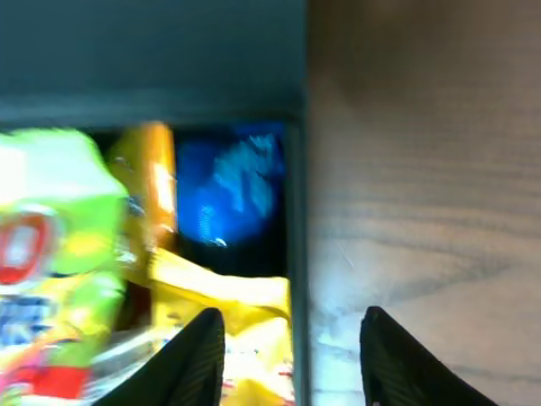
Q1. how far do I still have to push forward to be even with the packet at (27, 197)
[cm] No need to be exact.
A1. 4 cm along the approach axis.

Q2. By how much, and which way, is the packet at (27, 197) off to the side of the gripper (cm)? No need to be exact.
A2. For the packet at (27, 197): 9 cm to the left.

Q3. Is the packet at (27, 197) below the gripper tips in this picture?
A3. No.

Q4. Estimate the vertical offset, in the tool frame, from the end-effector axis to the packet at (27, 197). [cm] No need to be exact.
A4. Shift 2 cm up to line up.

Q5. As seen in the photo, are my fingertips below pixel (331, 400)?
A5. No.

